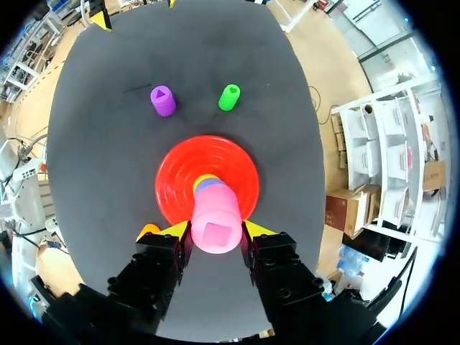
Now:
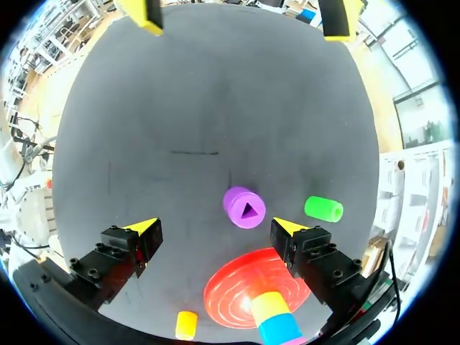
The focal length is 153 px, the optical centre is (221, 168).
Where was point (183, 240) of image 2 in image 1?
[135, 141]
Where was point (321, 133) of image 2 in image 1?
[224, 59]
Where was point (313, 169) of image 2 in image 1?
[218, 79]
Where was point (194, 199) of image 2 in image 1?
[140, 112]
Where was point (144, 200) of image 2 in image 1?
[112, 124]
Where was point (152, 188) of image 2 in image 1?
[116, 114]
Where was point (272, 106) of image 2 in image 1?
[184, 53]
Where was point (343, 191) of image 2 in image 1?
[256, 92]
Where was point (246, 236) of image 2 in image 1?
[175, 128]
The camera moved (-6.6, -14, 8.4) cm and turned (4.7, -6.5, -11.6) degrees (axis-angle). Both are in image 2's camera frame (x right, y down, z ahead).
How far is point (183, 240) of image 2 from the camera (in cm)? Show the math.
Same point in image 1: (135, 141)
Lens distortion: too large to triangulate
Estimated depth ≈ 16.6 cm
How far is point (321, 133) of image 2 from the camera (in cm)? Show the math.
Same point in image 1: (224, 59)
Lens distortion: too large to triangulate
Estimated depth ≈ 17.8 cm
